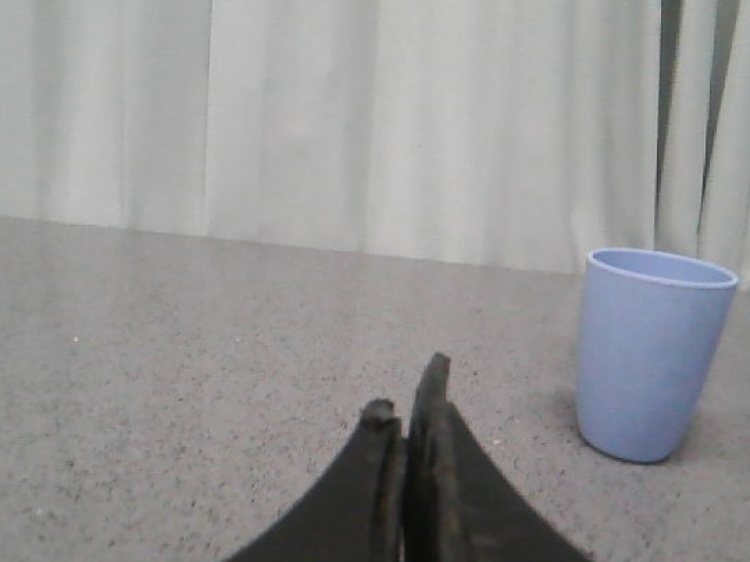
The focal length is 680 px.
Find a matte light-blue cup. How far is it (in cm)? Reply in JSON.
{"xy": [656, 307], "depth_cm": 34.4}
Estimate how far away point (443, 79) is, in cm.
74.6
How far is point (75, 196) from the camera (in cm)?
76.9
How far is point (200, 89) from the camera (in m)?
0.736
